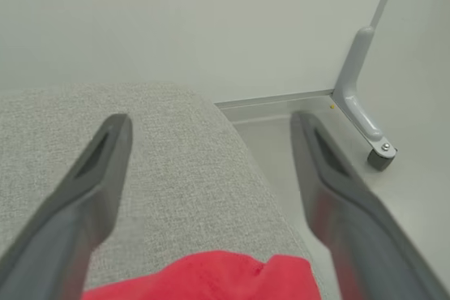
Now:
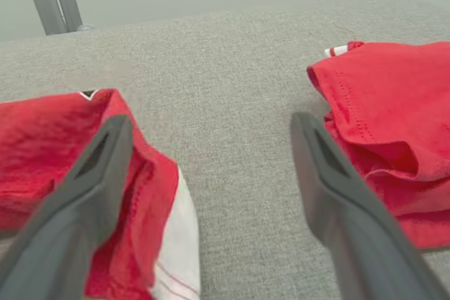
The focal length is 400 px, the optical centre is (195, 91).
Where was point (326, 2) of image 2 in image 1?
[60, 111]
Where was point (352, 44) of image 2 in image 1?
out of view
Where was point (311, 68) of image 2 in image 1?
out of view
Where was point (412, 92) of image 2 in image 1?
out of view
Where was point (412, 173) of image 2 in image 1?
out of view
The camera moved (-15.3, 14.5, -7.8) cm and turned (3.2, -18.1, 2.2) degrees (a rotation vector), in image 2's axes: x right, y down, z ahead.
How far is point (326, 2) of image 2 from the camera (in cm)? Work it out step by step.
Same point in image 1: (60, 111)
Lens distortion: small
Without the rotation = (60, 111) rotated by (-3.2, 18.1, -2.2) degrees = (192, 135)
Shift in x = 192 - 326 = -134 px
Pixels from centre = 192 - 195 = -3 px
Depth = (focal length × move right - pixels from centre × move ahead) / shift = (400 × (-15.3) - (-3) × (-7.8)) / (-134) = (-6120 - 23.4) / (-134) = -6143.4 / (-134) = 45.8 cm
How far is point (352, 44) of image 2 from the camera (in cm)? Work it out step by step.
Same point in image 1: out of view, so can't triangulate
Depth by eye ≈ 27.2 cm
